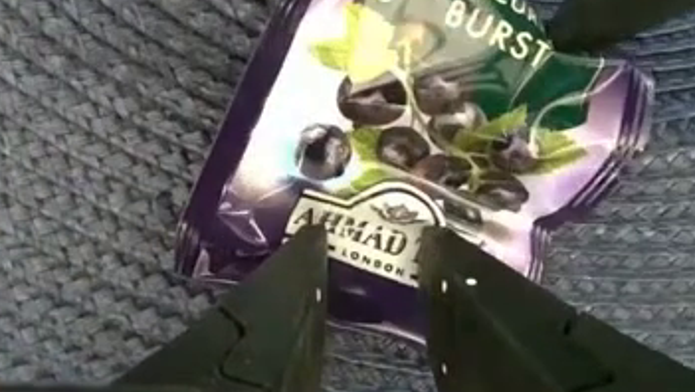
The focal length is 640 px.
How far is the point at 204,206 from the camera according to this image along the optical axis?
9.8 centimetres

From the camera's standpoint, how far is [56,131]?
0.098 metres

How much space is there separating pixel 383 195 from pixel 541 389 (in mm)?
44

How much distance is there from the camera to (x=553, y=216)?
0.363ft

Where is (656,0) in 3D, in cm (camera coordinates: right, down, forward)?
(4.7, -3.0, 9.9)

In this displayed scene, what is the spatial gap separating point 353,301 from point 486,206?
27mm

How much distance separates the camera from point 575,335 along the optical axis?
0.072 meters

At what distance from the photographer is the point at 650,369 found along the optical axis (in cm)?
6.6

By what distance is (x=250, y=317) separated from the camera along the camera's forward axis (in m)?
0.071

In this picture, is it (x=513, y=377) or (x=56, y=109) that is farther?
(x=56, y=109)

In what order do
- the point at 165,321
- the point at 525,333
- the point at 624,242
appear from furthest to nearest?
1. the point at 624,242
2. the point at 165,321
3. the point at 525,333

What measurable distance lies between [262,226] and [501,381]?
4.2 centimetres

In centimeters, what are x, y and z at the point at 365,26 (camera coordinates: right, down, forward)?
(0.3, -2.7, 10.3)

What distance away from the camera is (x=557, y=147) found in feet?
0.355

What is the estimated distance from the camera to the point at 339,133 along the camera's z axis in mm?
102

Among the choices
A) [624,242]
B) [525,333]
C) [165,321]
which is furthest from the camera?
[624,242]

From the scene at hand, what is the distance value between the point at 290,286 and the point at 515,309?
1.06 inches

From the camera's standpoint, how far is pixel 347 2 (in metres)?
0.102

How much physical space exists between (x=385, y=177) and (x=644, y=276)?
0.053 meters

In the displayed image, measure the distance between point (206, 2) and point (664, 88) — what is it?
0.089 meters

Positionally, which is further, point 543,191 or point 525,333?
point 543,191

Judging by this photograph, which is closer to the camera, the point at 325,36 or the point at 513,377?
the point at 513,377

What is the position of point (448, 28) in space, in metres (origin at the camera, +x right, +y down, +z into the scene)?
(0.016, -0.027, 0.104)
